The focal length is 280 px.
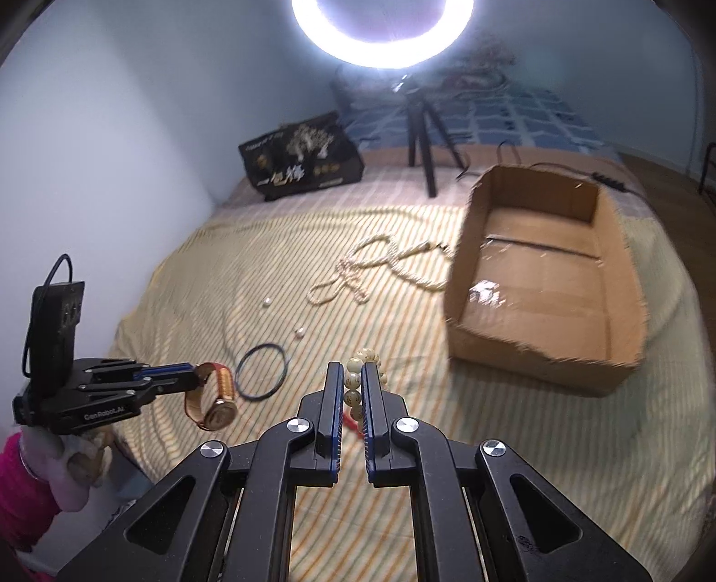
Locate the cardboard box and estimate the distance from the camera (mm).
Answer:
[541, 360], 156 mm

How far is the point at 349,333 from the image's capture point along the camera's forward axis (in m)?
0.287

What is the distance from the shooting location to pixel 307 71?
34.08 inches

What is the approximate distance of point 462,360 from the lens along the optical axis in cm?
22.9

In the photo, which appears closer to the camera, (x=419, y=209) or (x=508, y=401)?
(x=508, y=401)

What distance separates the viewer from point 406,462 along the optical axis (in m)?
0.067

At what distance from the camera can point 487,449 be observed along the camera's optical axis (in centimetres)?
6.3

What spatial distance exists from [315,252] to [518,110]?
885 mm

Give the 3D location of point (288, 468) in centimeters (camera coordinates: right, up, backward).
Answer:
(-1.8, -4.7, -6.2)

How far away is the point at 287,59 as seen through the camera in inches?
29.98

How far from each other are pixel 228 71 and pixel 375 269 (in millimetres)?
771

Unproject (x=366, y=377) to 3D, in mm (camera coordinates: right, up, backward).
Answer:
(4, -33, -106)

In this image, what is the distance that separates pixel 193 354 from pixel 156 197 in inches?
16.46

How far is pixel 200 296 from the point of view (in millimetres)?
414

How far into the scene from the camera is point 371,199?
0.454 m

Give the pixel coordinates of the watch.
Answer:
(216,401)

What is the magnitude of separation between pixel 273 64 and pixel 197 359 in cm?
96.8

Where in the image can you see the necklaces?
[347, 267]

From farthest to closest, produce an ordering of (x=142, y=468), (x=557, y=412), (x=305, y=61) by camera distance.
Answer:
(x=305, y=61)
(x=142, y=468)
(x=557, y=412)

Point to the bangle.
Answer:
(260,372)

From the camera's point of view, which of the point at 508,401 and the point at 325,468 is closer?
the point at 325,468
